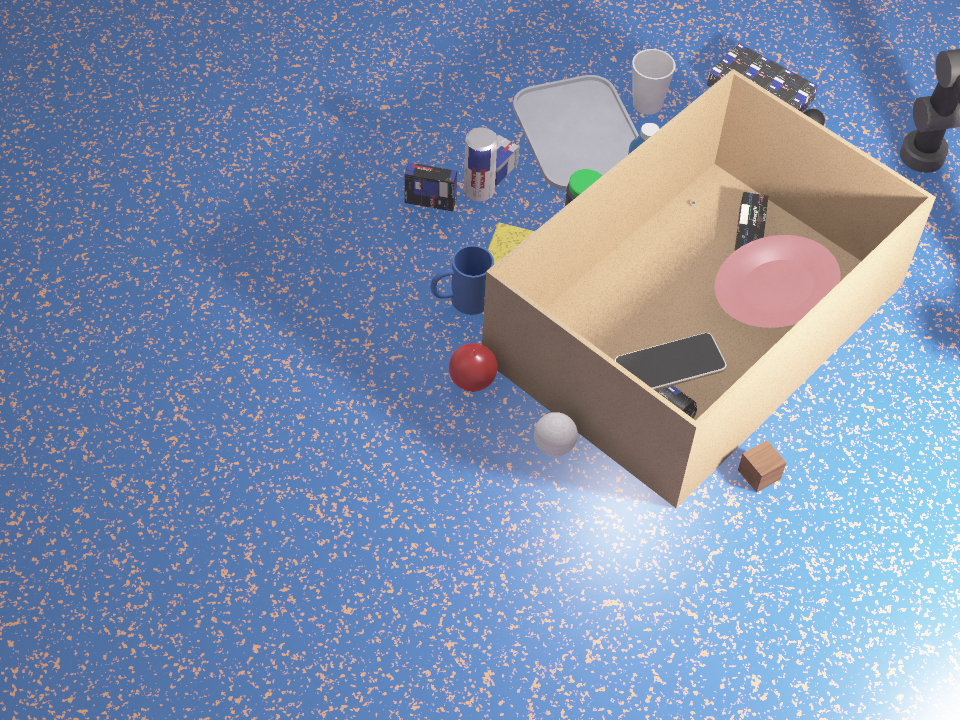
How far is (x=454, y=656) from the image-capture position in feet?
7.683

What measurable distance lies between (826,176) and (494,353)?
62.9 centimetres

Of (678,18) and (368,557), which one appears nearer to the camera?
(368,557)

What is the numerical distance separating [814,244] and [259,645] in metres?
1.098

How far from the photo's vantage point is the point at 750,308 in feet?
8.720

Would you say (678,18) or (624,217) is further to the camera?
(678,18)

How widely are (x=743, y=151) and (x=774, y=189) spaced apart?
8.4 cm

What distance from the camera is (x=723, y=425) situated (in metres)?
2.423

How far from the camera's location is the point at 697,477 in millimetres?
2485

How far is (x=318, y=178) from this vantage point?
2861 mm

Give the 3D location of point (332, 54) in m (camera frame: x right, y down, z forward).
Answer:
(-0.270, -0.559, 3.039)

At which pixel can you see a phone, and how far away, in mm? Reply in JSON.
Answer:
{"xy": [675, 361], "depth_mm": 2559}

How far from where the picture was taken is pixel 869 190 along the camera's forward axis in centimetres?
267.1

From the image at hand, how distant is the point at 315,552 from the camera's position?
2432 mm

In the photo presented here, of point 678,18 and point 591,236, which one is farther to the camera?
point 678,18

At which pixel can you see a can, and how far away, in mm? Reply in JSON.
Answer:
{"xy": [480, 164], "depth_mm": 2761}

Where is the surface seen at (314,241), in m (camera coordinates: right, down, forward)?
(-0.277, -0.198, 2.778)

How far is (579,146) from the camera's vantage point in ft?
9.584

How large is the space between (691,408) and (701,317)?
0.232m
